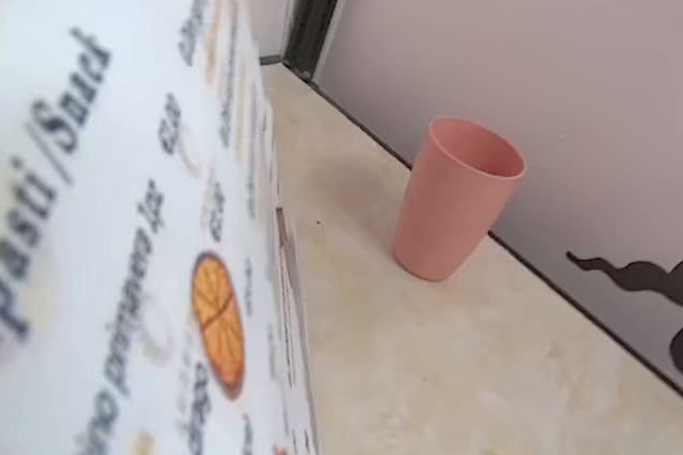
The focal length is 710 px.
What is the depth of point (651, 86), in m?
0.605
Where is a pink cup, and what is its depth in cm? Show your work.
Position in the image: (439, 213)
Endpoints: (408, 184), (496, 219)
Size in the image = √((496 - 408)² + (219 - 184)²) = 95 px
True size ≈ 6.9 cm
Depth = focal length × true size / size in the image = 710 × 6.9 / 95 = 51.6 cm
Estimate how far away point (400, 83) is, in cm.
77.3
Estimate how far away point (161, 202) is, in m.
0.074
